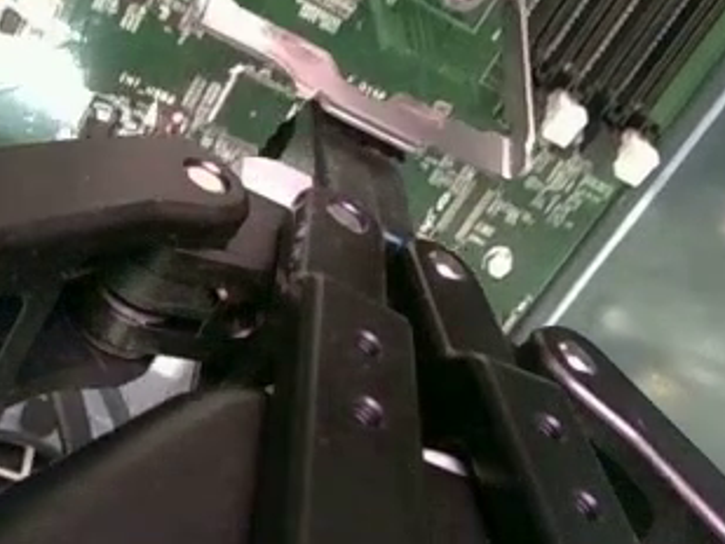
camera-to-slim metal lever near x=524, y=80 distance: 200mm
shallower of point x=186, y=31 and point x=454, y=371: Point x=454, y=371
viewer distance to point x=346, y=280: 110mm
